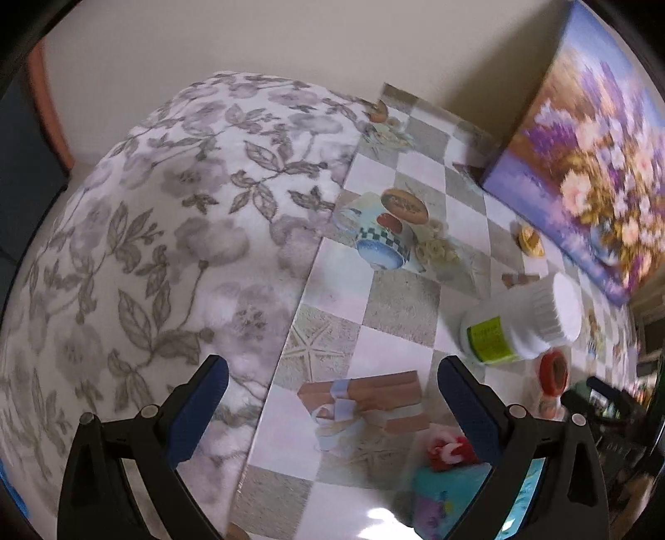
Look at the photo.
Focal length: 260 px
1. What depth does the camera see the red scrunchie at pixel (450, 450) at, in cm?
about 13.4 cm
2. Between the point at (318, 273) and the point at (367, 425), which is nearer the lens?
the point at (367, 425)
3. Next, the distance between the red scrunchie at pixel (450, 450) and the floral cloth at pixel (166, 249). (Unit: cm)
about 26.3 cm
4. From where the camera sits, does the point at (126, 347) lie nearer than the floral cloth at pixel (166, 249)? Reply YES or NO.
YES
5. Give the depth of the point at (384, 81) relative to the camera. (Unit: cm)
about 29.3 cm
6. please estimate depth for the point at (129, 241)
(Unit: cm)
about 17.0 cm
7. Find the distance between the point at (166, 391) and the camera. (Unit: cm)
about 14.0 cm
8. How far is the point at (508, 248) from me, looking through this camera, in cm?
about 26.2 cm
